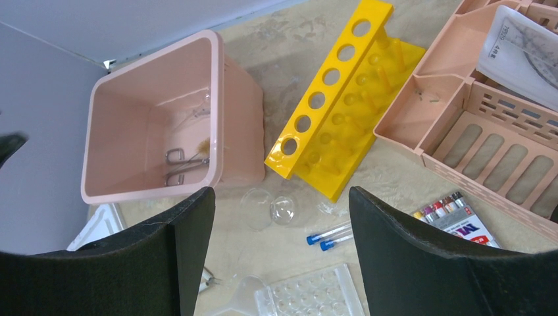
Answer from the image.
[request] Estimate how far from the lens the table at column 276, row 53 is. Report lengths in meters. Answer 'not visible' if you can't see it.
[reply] Approximately 0.491 m.
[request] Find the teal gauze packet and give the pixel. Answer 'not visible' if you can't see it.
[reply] not visible
